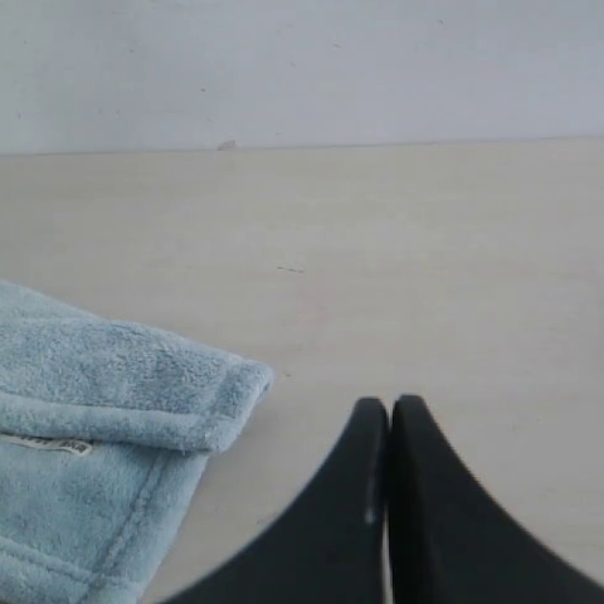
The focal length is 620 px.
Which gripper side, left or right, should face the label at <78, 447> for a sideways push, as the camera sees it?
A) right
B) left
B) left
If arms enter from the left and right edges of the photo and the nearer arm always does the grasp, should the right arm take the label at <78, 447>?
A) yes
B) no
B) no
